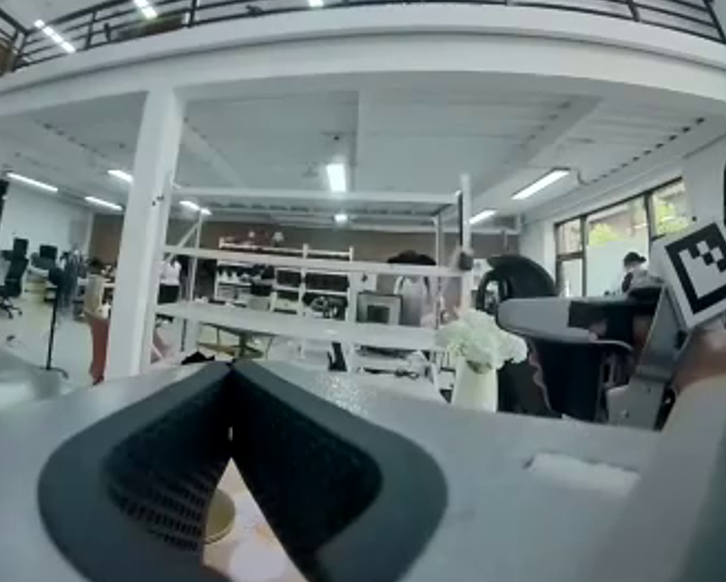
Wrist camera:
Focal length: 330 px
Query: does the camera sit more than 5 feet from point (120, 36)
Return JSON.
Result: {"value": true}
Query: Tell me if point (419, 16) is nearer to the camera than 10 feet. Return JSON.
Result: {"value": true}
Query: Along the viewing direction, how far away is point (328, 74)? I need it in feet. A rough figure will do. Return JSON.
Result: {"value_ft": 6}
